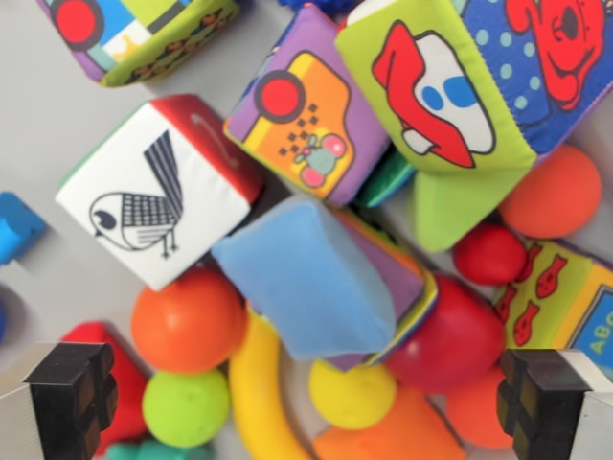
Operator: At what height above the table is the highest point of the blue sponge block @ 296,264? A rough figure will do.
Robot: Roughly 15 cm.
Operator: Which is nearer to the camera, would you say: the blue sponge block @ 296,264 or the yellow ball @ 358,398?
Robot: The blue sponge block.
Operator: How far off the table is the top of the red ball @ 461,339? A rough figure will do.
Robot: Roughly 6 cm.
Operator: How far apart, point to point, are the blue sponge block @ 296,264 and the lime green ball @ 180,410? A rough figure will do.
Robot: Roughly 18 cm.
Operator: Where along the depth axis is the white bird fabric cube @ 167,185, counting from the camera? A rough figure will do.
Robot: Roughly 27 cm.
